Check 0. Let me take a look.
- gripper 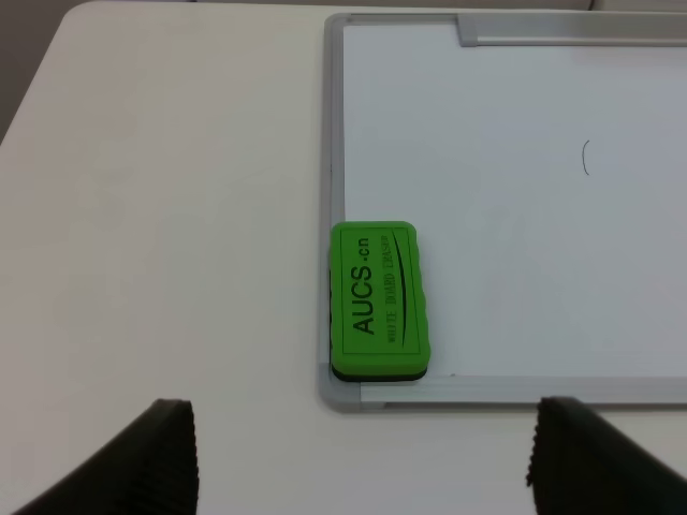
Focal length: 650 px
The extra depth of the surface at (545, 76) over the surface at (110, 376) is 17.8 centimetres.
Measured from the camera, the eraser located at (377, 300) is 37.7 centimetres away.
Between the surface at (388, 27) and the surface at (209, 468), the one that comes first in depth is the surface at (209, 468).
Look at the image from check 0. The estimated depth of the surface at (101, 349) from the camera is 37.8 centimetres.
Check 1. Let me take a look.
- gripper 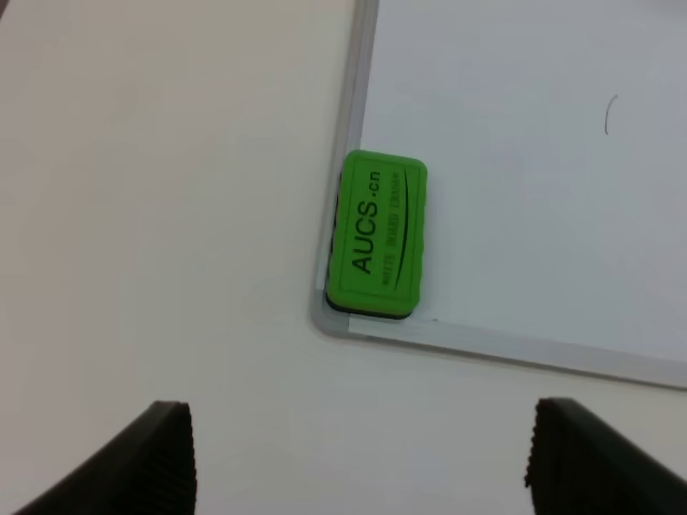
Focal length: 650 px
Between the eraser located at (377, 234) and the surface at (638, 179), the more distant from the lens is the surface at (638, 179).
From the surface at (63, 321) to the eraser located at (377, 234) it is 19.1 centimetres.
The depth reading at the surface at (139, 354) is 37.9 centimetres.
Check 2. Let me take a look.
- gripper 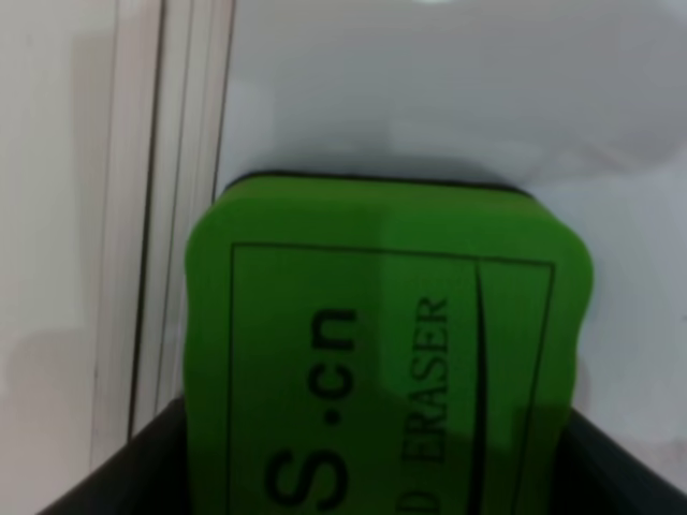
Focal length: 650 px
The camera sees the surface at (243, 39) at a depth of 11.0 centimetres.
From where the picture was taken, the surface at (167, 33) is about 11.0 centimetres away.
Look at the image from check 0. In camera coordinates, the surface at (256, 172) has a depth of 46.7 centimetres.
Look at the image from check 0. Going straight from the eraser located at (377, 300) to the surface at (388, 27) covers 30.3 centimetres.
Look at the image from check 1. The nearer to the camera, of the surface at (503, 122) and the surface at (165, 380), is the surface at (165, 380).
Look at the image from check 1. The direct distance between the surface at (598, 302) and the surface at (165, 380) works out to 28.0 centimetres.
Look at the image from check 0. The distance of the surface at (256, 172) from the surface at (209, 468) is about 21.4 centimetres.
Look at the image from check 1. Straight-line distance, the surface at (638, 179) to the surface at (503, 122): 10.5 centimetres.
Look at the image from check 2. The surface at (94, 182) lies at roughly 11.9 centimetres from the camera.
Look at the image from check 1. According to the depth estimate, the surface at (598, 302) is 43.5 centimetres from the camera.
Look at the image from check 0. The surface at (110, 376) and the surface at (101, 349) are 1.9 centimetres apart.
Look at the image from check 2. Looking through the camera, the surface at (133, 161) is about 11.7 centimetres away.
